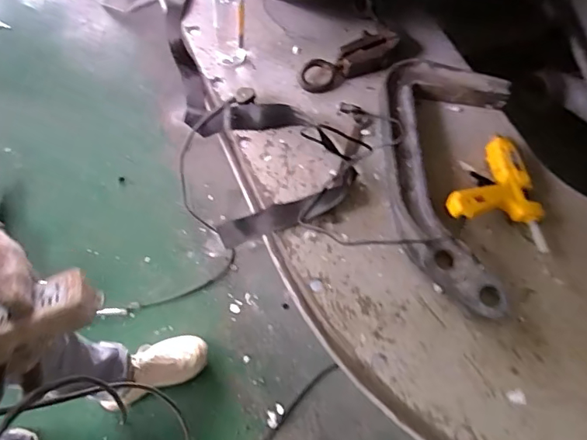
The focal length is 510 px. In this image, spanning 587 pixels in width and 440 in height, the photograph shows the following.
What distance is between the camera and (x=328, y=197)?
0.878 metres

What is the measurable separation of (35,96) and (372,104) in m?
1.142

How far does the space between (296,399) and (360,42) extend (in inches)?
32.35

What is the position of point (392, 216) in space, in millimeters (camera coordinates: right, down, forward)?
(163, -5, 862)

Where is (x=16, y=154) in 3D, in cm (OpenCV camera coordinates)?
(-81.3, -19.4, 145.2)

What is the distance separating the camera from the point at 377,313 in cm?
79.0

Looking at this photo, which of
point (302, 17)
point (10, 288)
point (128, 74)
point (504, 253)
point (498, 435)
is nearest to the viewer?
point (10, 288)

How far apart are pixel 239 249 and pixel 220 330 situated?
0.767 ft

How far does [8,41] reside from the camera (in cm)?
164.6

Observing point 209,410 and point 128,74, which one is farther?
point 128,74

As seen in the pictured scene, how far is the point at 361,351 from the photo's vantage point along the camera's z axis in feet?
2.506

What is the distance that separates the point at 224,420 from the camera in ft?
3.928

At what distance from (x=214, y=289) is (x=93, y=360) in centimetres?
43.7

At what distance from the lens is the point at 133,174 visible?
1.471 metres

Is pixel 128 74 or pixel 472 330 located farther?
pixel 128 74

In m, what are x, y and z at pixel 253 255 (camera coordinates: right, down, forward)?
(-0.113, 0.099, 1.412)

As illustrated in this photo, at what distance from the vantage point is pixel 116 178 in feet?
4.773

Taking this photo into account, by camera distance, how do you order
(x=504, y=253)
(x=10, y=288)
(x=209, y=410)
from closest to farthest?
(x=10, y=288)
(x=504, y=253)
(x=209, y=410)

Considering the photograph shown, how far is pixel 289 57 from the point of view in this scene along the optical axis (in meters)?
1.008

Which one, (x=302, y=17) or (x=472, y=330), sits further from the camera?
(x=302, y=17)

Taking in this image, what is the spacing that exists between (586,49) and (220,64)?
877 mm

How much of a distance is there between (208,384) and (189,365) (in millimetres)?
80

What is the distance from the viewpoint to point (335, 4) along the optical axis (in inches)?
42.41
